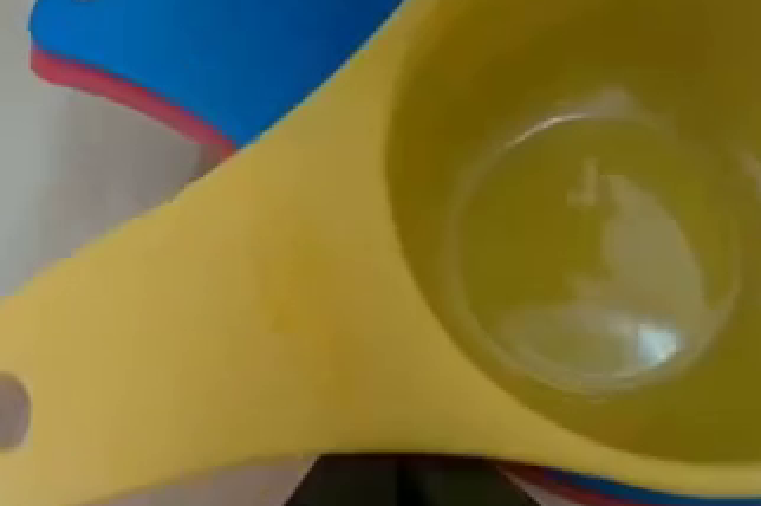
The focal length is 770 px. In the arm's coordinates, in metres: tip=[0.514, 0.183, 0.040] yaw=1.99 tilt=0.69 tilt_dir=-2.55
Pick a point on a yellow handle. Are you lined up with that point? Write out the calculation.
Yellow handle: at (322, 386)
Spot straight below the gripper: (387, 442)
Gap right in the image ≈ -0.006 m
Gap up in the image ≈ 0.003 m
Image right, in the arm's axes = (cos(yaw), sin(yaw)) = (cos(1.99), sin(1.99)) = (-0.407, 0.913)
Image up, in the arm's axes = (-sin(yaw), cos(yaw)) = (-0.913, -0.407)
Move = gap right * image right + gap up * image up = -0.006 * (-0.407, 0.913) + 0.003 * (-0.913, -0.407) = (0.000, -0.007) m
Goal = tip + move = (0.514, 0.183) + (0.000, -0.007) = (0.514, 0.176) m
Distance to move = sqrt(0.000^2 + (-0.007)^2) = 0.007 m
Lined up (within 0.02 m)? 0.007 < 0.02, so yes
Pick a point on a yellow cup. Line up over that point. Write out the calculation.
Yellow cup: at (606, 235)
Spot straight below the gripper: (387, 442)
Gap right in the image ≈ 0.037 m
Gap up in the image ≈ 0.036 m
Image right, in the arm's axes = (cos(yaw), sin(yaw)) = (cos(1.99), sin(1.99)) = (-0.407, 0.913)
Image up, in the arm's axes = (-sin(yaw), cos(yaw)) = (-0.913, -0.407)
Move = gap right * image right + gap up * image up = 0.037 * (-0.407, 0.913) + 0.036 * (-0.913, -0.407) = (-0.048, 0.019) m
Goal = tip + move = (0.514, 0.183) + (-0.048, 0.019) = (0.466, 0.202) m
Distance to move = sqrt((-0.048)^2 + 0.019^2) = 0.052 m
Lined up before moving (within 0.02 m)? 0.052 >= 0.02, so no
